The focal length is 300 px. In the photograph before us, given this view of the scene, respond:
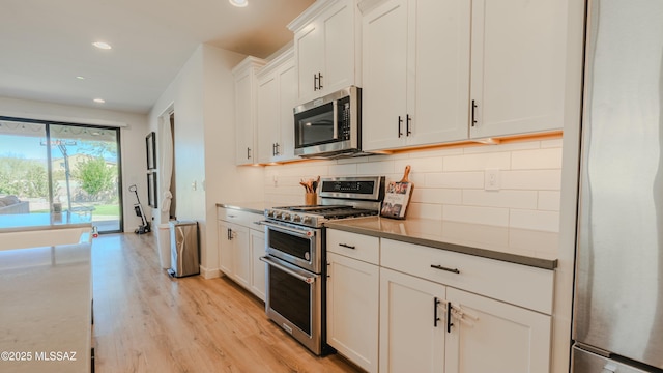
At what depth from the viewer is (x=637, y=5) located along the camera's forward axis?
77 cm

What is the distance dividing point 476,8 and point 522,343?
147 cm

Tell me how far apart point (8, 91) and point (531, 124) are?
7666 millimetres

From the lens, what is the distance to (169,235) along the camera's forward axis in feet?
12.9

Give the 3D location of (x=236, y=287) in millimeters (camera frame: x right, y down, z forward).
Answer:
(-1037, 1105, 3285)

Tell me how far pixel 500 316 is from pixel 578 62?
0.89m

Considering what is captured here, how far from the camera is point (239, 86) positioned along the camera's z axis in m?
3.59

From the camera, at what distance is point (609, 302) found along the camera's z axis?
2.71ft

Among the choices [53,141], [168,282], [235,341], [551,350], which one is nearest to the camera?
[551,350]

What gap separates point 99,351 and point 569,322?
2.67m

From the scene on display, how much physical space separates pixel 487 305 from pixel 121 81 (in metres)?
5.70

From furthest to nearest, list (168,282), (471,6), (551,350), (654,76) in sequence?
1. (168,282)
2. (471,6)
3. (551,350)
4. (654,76)

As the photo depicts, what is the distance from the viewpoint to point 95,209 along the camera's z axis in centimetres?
662

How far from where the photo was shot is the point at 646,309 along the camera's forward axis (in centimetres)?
76

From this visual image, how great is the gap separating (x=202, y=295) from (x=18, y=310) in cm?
281

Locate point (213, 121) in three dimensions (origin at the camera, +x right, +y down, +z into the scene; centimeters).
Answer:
(-139, -76, 354)

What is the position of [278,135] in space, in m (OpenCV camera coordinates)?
(-0.54, -0.52, 3.04)

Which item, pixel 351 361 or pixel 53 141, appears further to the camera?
pixel 53 141

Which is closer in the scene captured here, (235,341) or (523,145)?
(523,145)

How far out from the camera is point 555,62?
1.22 meters

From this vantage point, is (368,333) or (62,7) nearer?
(368,333)

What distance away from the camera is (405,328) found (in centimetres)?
147

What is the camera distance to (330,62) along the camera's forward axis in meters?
2.26
